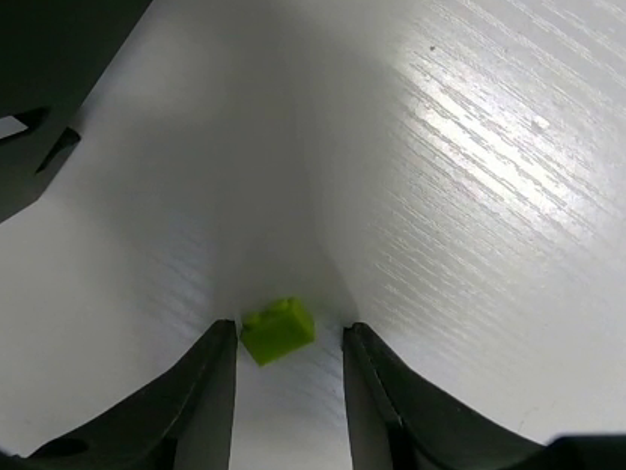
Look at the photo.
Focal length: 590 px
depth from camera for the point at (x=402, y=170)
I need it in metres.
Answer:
0.137 metres.
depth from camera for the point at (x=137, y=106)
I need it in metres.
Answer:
0.133 metres.
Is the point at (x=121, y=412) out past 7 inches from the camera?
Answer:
No.
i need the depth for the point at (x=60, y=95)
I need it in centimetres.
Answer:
10.0 centimetres.
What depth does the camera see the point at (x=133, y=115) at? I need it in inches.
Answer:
5.3 inches.
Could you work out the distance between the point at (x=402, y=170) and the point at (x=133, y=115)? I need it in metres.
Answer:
0.063 metres.
